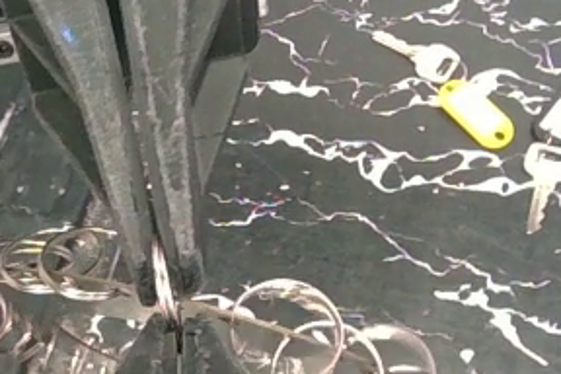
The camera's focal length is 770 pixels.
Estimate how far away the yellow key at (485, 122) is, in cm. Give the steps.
True span ≈ 4.9 cm
Opposite edges: (446, 83), (507, 144)
Apparent span = √((507 - 446)² + (144 - 83)²) = 86 px
Depth = focal length · true span / apparent span = 770 · 4.9 / 86 = 43.9 cm
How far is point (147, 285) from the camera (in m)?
0.14
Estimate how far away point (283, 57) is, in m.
0.47
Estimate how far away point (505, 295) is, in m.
0.40
